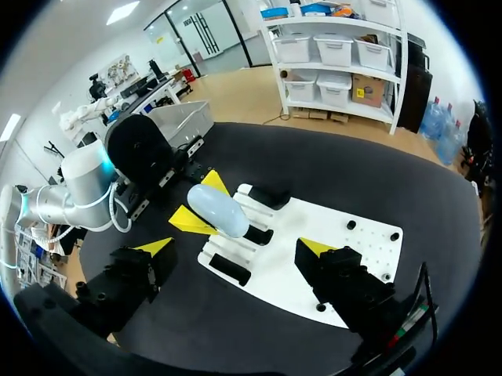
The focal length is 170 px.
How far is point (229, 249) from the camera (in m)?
0.236
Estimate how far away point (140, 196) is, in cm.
16.7
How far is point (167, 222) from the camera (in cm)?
31.2
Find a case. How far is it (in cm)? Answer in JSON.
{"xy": [219, 210], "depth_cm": 11.5}
